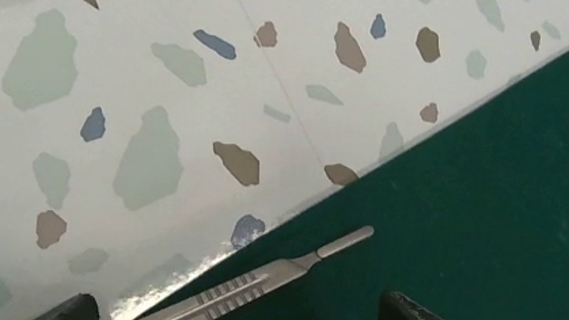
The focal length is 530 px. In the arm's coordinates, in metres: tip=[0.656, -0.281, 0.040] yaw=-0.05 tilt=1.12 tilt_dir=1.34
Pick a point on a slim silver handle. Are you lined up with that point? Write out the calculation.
Slim silver handle: pixel (231, 288)
Where the gripper would land, going straight down: (219, 304)
Offset right in the image ≈ 0.005 m
Offset up in the image ≈ 0.005 m
Image right, in the arm's axes = (cos(yaw), sin(yaw)) = (cos(-0.05), sin(-0.05)) = (0.999, -0.050)
Image up, in the arm's axes = (-sin(yaw), cos(yaw)) = (0.050, 0.999)
Move = offset right · image right + offset up · image up = 0.005 · (0.999, -0.050) + 0.005 · (0.050, 0.999) = (0.005, 0.005) m
New position = tip + move = (0.656, -0.281) + (0.005, 0.005) = (0.661, -0.276) m
Length of the move = √(0.005² + 0.005²) = 0.007 m
Lined up (within 0.02 m)? 0.007 < 0.02, so yes
